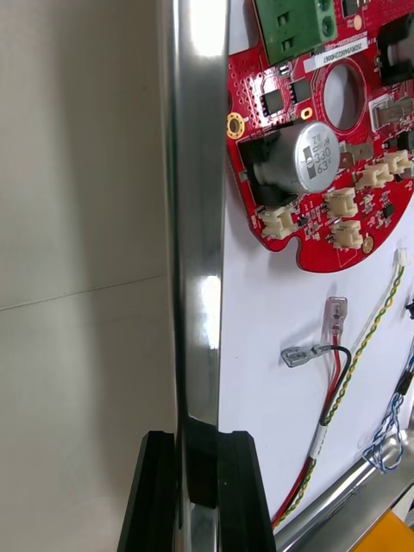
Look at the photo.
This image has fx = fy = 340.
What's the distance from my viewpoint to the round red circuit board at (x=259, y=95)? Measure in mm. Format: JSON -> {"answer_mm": 118}
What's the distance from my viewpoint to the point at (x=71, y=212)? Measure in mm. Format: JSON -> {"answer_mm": 113}
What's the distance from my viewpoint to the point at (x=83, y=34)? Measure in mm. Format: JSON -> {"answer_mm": 96}
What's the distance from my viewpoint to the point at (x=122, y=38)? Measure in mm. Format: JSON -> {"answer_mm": 100}
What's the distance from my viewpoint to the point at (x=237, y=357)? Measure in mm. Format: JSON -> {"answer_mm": 183}
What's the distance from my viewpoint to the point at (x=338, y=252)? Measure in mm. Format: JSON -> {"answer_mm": 162}
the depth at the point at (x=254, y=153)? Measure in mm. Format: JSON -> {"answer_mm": 120}
